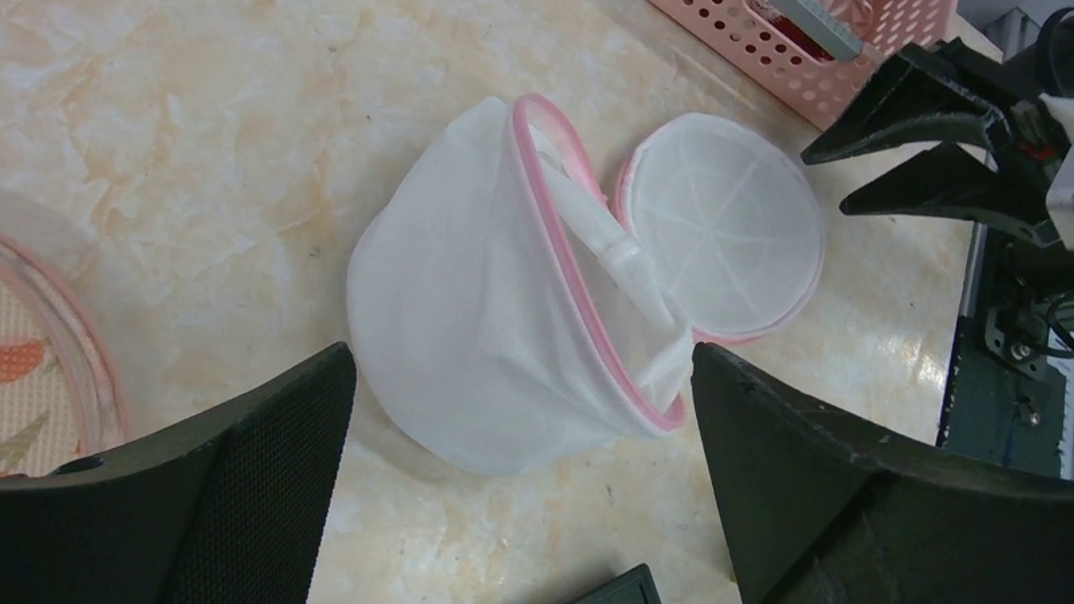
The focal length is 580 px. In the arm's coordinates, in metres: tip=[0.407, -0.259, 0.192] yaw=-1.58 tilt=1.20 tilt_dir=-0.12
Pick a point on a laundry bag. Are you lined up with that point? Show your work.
Laundry bag: pixel (520, 330)
Spot straight below the gripper: (453, 400)
Error right in the picture ≈ 0.016 m
Error up in the picture ≈ 0.021 m
Picture right, in the arm's axes = (cos(yaw), sin(yaw)) = (cos(-1.58), sin(-1.58)) = (-0.009, -1.000)
Picture up, in the arm's axes = (-sin(yaw), cos(yaw)) = (1.000, -0.009)
Move = error right × picture right + error up × picture up = 0.016 × (-0.009, -1.000) + 0.021 × (1.000, -0.009) = (0.021, -0.016) m
New position = tip + move = (0.407, -0.259) + (0.021, -0.016) = (0.428, -0.275) m
Length of the move = √(0.021² + (-0.016)²) = 0.026 m
Lined up (within 0.02 m)? 0.026 ≥ 0.02, so no
